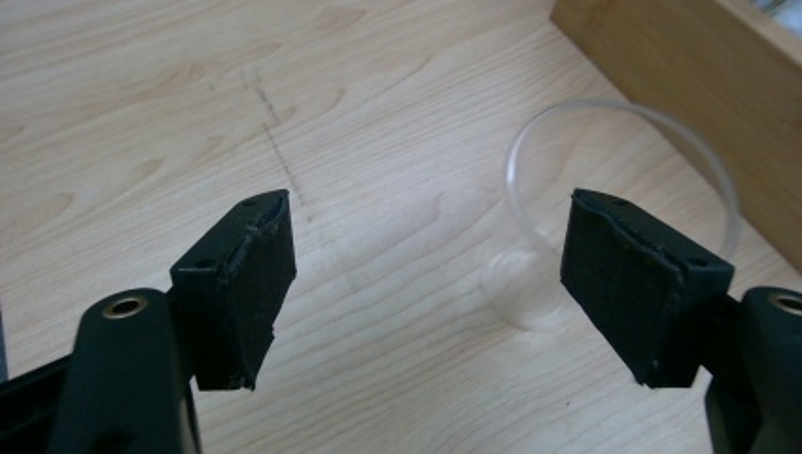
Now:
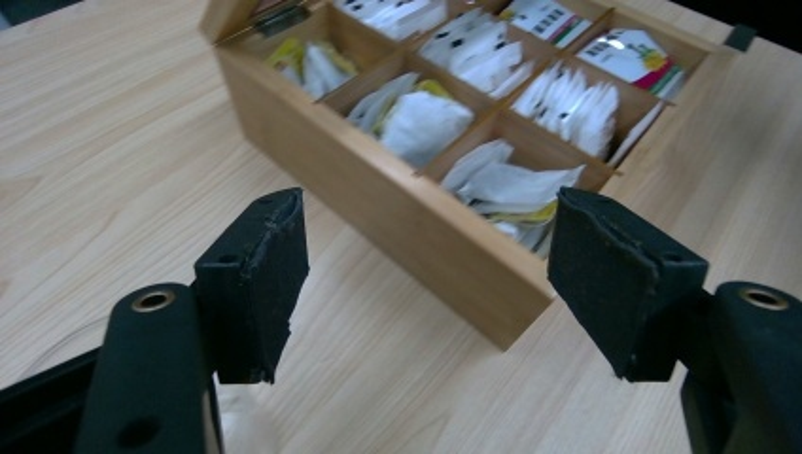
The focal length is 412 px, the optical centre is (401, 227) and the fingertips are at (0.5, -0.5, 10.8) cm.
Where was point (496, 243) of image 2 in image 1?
out of view
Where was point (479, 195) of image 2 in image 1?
out of view
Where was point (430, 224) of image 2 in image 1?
out of view
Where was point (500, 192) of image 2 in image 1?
out of view
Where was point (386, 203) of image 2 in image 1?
[760, 98]
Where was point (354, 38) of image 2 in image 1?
out of view
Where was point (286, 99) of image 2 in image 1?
out of view
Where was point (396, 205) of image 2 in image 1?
[777, 101]
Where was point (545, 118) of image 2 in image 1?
out of view
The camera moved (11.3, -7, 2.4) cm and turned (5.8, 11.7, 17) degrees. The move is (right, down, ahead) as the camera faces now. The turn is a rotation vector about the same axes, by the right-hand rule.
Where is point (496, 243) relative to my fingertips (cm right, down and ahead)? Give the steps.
Match in image 1: out of view, so can't triangulate
Depth ~ 17.4 cm
Right of the camera = (x - centre x) * depth / focal length = (496 - 401) * 17.4 / 412 = 4.0 cm
Down from the camera = (y - centre y) * depth / focal length = (243 - 227) * 17.4 / 412 = 0.7 cm
Offset = (right, down, depth) - fingertips = (4.0, 0.7, 17.4) - (0.5, -0.5, 10.8) = (3.5, 1.2, 6.6) cm
Between the fingers? no
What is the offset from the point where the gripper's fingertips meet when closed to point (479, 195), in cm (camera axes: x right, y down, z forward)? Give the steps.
Match in image 1: out of view, so can't triangulate
Depth ~ 21.1 cm
Right of the camera = (x - centre x) * depth / focal length = (479 - 401) * 21.1 / 412 = 4.0 cm
Down from the camera = (y - centre y) * depth / focal length = (195 - 227) * 21.1 / 412 = -1.6 cm
Offset = (right, down, depth) - fingertips = (4.0, -1.6, 21.1) - (0.5, -0.5, 10.8) = (3.5, -1.1, 10.3) cm
Between the fingers? no
